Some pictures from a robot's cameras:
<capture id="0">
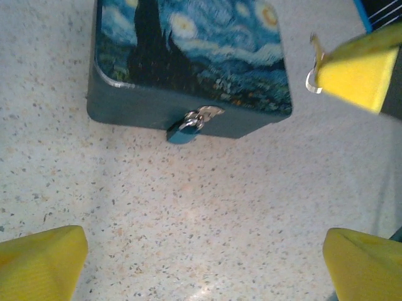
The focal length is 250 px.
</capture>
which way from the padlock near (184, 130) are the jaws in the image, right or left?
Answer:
right
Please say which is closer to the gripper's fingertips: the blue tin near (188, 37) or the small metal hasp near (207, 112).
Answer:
small metal hasp
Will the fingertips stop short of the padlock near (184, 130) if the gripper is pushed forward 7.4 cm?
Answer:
yes
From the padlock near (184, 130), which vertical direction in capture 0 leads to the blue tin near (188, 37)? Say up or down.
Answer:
up
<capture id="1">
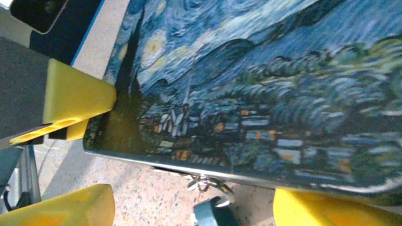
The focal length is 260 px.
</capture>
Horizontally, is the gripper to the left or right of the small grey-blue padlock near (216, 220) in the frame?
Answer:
left
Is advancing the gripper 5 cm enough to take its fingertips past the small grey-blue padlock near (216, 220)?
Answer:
yes
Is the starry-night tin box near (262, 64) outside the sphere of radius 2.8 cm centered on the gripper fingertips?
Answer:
yes
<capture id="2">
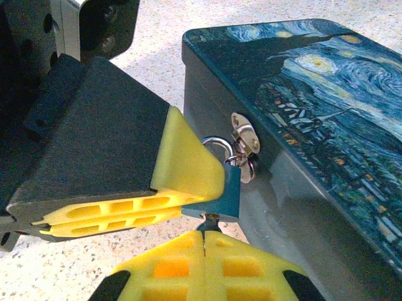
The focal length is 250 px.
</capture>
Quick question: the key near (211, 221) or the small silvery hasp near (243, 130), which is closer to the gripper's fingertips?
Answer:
key
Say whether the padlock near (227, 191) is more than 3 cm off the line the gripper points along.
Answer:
no
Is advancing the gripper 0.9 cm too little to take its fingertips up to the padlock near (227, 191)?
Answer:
yes
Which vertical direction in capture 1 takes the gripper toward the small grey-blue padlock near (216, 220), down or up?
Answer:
down
